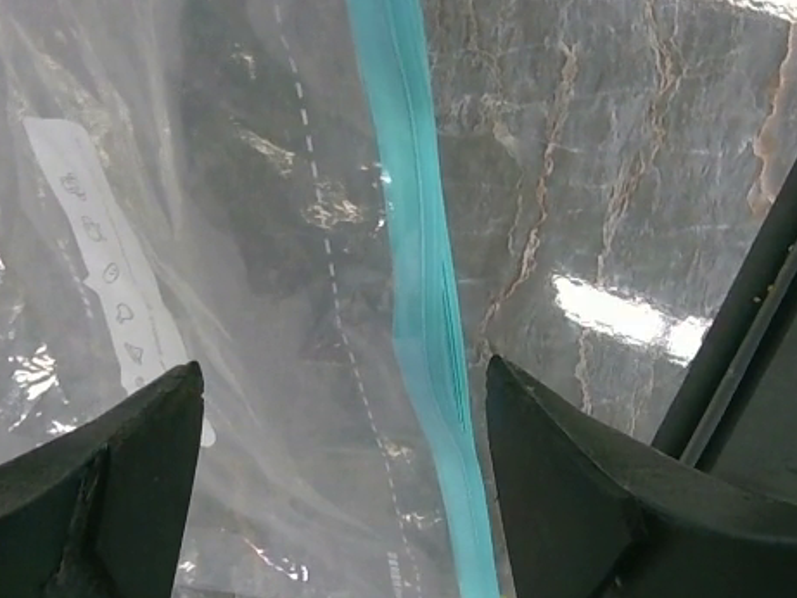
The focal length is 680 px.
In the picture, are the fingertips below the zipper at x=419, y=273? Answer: Yes.
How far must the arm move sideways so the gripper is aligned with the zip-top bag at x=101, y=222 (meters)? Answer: Roughly 0.091m left for the zip-top bag at x=101, y=222.
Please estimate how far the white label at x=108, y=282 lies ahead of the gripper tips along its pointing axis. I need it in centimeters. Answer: 8.6cm in the pointing direction.
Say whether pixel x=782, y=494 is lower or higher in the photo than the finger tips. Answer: In the photo, pixel x=782, y=494 appears lower than the finger tips.
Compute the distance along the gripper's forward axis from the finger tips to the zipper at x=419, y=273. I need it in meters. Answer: Around 0.072m forward.
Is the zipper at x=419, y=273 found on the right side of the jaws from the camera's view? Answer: yes
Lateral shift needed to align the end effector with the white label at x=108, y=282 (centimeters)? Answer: About 9.0cm left.
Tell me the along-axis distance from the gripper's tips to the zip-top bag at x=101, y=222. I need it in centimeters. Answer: That'd be 10.0cm.
